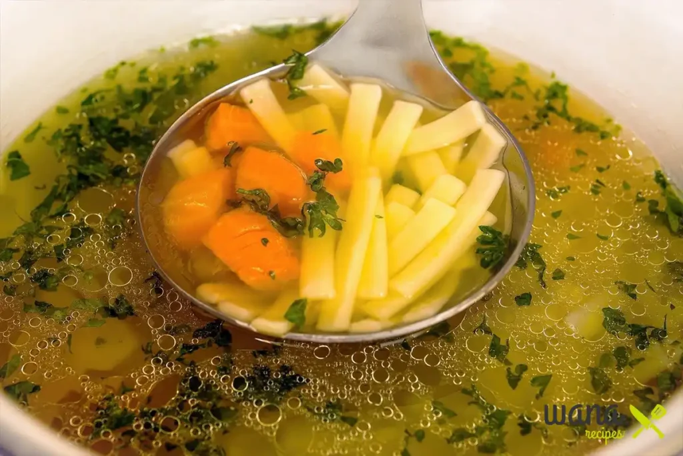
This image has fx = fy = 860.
**how long is the submerged vegetable piece located at (253,250)
I need it in mm. Just the number.**
21

**Which one is closer to the lens, the green herb flake located at (295,73) or the submerged vegetable piece located at (253,250), in this image?**
submerged vegetable piece

**gripper aperture needed for the submerged vegetable piece located at (253,250), in mm? Just the number.**
13

**Please tell me the depth of the potato stick located at (351,250) as seen from the camera. I need it in mm. Just the number.**
189

**Okay, and how long is the potato stick located at (351,250), in mm? Just the number.**
37

